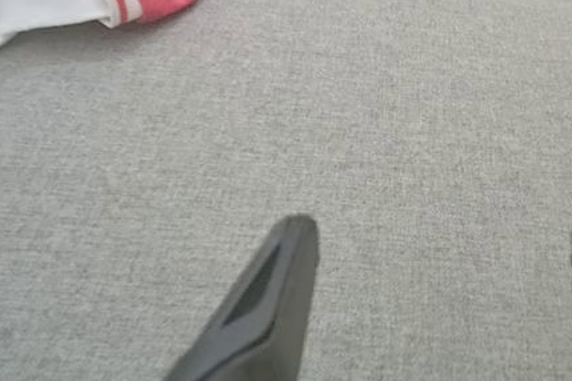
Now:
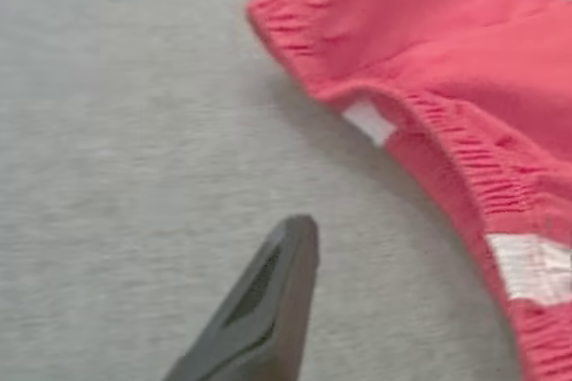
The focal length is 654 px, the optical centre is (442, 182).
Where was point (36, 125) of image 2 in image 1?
[462, 118]
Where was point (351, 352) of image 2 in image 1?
out of view
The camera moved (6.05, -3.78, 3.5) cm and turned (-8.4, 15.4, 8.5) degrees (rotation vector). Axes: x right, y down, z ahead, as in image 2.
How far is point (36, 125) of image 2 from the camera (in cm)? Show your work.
Match in image 1: (462, 118)
Lens distortion: small
With the camera's turn undone = (462, 118) rotated by (8.4, -15.4, -8.5) degrees = (264, 26)
Parallax in x = 264 - 36 = 228 px
Pixels from centre = 264 - 442 = -178 px
Depth = (focal length * move right - pixels from centre * move ahead) / parallax = (654 * 6.05 - (-178) * 3.5) / 228 = (3956.7 - (-623)) / 228 = 4579.7 / 228 = 20.1 cm
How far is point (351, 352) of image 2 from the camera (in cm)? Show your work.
Match in image 1: out of view, so can't triangulate
Estimated depth: about 17.3 cm
